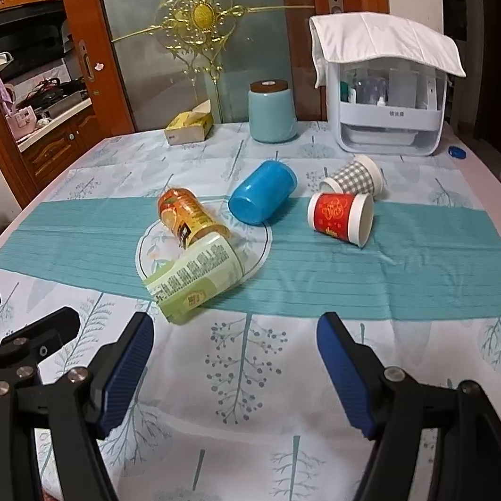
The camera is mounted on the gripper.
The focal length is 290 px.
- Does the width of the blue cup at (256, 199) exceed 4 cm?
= yes
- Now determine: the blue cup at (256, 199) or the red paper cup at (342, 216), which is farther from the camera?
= blue cup
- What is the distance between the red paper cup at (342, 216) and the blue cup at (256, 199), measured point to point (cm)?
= 12.1
